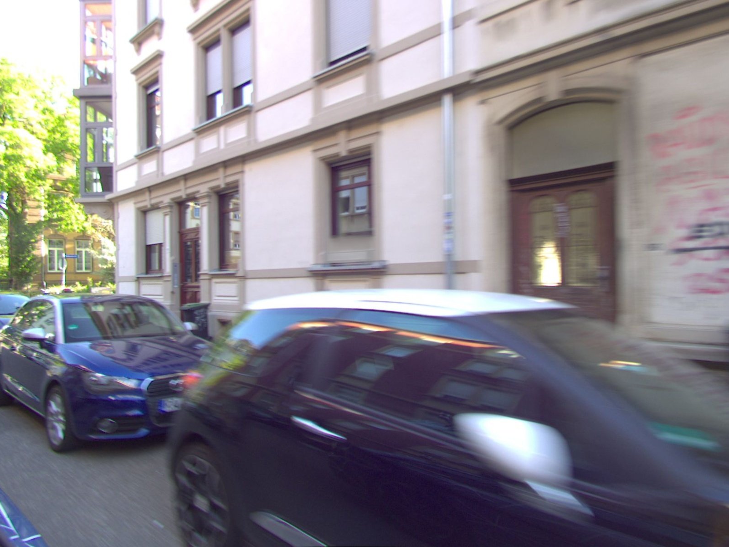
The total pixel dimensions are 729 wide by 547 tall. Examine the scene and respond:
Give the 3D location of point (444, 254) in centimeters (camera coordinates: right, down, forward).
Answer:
(111, -26, 638)

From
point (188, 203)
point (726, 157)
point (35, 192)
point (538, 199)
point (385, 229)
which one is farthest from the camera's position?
point (35, 192)

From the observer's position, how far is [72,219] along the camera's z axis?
105 ft

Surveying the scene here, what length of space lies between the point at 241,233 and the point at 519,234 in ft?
23.1

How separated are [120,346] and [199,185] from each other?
218 inches

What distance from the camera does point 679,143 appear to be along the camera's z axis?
4654 millimetres

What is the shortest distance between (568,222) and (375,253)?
3.08 metres

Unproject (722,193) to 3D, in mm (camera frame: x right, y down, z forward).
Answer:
(3414, -748, 4406)

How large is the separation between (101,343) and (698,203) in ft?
24.4

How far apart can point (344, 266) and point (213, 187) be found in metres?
4.13

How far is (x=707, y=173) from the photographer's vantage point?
451cm

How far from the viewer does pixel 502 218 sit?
19.0 ft

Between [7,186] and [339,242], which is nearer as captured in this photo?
[339,242]

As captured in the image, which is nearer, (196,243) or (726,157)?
(726,157)

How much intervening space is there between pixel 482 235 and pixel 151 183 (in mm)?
9636

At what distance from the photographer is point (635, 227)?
15.9 ft

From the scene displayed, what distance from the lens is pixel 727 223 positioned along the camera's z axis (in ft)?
14.4

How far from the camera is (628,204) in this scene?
492 cm

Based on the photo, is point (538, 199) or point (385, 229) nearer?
point (538, 199)

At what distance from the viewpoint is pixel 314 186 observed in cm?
801

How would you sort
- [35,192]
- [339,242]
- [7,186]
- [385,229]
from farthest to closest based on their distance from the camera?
[35,192] → [7,186] → [339,242] → [385,229]

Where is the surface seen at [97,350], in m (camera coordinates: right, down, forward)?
(-3.74, 1.05, 6.30)

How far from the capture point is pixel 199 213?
34.4 ft
